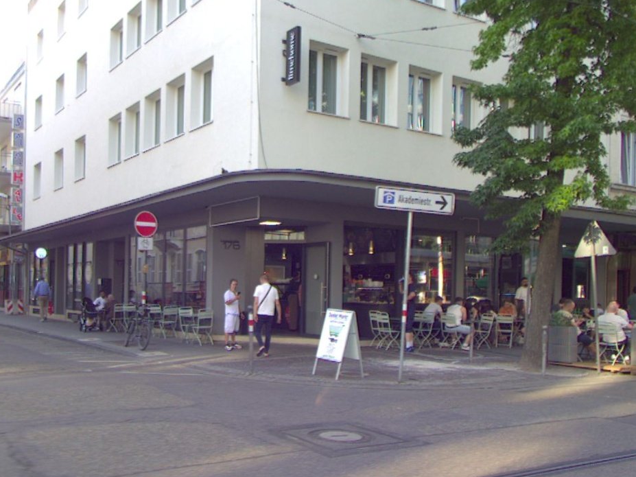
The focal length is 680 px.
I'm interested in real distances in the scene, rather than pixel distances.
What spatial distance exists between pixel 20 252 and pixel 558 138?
2789 cm

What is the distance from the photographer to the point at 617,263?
25.4 metres

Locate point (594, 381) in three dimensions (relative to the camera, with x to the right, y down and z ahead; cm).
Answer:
(478, 244, 1257)

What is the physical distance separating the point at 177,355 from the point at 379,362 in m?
4.12

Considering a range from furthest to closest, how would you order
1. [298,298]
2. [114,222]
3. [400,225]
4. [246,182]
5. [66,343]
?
[114,222] > [400,225] > [298,298] > [66,343] > [246,182]

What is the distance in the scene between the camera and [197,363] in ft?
41.0

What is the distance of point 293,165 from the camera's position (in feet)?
53.5

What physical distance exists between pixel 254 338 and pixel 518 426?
24.0 ft

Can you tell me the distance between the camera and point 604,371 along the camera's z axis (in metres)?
14.1

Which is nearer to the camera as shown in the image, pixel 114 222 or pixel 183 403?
pixel 183 403

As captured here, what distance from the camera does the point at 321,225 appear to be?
681 inches

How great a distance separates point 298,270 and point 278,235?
1.14 m

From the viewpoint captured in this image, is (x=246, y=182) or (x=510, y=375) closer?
(x=510, y=375)

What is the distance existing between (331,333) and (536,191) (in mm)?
5166

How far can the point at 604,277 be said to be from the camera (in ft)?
79.8

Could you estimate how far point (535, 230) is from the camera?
14792mm

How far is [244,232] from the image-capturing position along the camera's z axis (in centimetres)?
1804

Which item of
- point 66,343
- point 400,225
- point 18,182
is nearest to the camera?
point 66,343

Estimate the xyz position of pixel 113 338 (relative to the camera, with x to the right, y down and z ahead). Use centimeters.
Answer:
(-531, 248, 1688)

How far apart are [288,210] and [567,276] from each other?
36.3ft

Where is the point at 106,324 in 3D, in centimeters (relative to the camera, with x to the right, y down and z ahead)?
(-701, 273, 2150)

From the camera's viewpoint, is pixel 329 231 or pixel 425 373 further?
pixel 329 231

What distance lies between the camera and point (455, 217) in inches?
784
